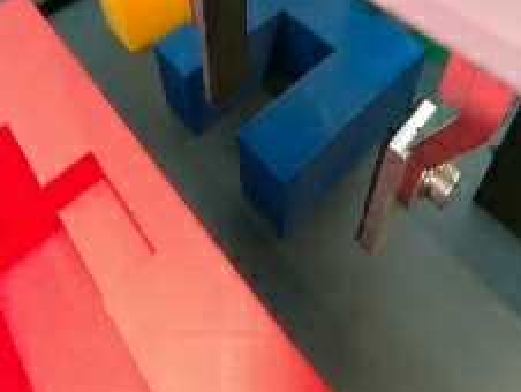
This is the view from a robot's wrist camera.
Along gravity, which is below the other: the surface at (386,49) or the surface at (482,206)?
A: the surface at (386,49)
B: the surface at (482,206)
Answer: B
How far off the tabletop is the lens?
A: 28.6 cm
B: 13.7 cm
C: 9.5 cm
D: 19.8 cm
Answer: B
